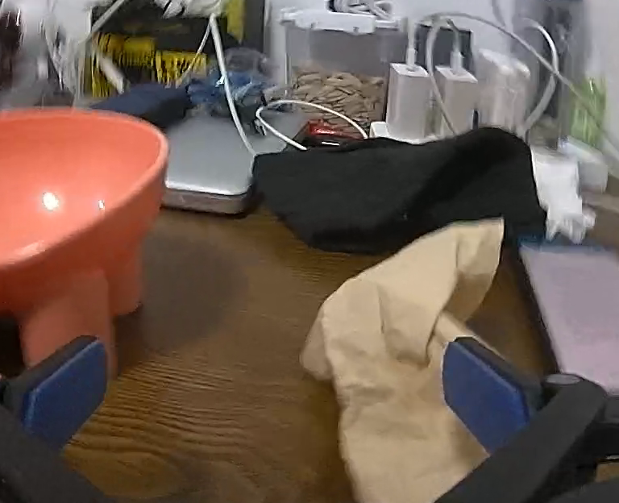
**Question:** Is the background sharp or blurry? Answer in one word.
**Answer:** Blurry

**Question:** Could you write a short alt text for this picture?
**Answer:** A gripper with blue pads reaches over a cluttered wooden table toward a crumpled tan item.

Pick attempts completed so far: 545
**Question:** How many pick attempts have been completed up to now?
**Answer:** So far, 545 pick attempts have been completed.

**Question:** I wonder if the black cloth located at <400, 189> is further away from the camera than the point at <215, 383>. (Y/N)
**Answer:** Y.

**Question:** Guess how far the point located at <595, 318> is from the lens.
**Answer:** 268 mm.

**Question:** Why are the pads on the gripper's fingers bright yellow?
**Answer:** The pads on the gripper's fingers are actually blue, not yellow.

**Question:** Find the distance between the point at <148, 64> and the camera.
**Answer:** 617 mm.

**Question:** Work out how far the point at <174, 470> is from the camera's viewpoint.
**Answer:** 188 mm.

